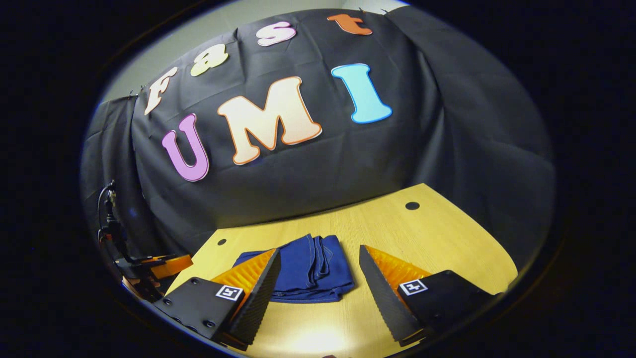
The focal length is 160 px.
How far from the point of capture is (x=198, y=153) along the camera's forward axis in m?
0.510

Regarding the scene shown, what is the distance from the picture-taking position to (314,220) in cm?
64.8

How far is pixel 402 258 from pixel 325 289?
0.213 meters

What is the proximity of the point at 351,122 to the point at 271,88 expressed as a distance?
1.109 ft

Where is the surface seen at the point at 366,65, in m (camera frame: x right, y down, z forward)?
(0.190, -0.533, 0.448)

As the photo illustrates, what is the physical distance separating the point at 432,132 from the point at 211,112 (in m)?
0.968

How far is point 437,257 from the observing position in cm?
27.8

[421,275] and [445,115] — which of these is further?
[445,115]

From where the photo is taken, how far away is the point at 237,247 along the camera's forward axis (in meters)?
0.582

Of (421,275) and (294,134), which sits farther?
(294,134)

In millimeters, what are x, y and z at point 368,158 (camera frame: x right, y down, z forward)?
(192, -105, 584)

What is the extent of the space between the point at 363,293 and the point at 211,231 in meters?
0.829

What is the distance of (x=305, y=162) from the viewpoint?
58.1 cm

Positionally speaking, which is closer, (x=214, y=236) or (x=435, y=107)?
(x=435, y=107)

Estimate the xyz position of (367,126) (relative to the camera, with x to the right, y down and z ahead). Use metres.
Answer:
(0.181, -0.238, 0.540)

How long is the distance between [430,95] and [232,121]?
874mm

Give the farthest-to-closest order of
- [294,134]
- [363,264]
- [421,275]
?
[294,134]
[363,264]
[421,275]

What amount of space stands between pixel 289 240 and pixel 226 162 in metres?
0.424

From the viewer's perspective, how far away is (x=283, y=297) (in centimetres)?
29.0

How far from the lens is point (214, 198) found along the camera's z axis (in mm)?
606

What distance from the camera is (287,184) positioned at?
1.997ft

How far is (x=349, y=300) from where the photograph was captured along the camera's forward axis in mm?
265

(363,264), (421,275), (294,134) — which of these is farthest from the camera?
(294,134)
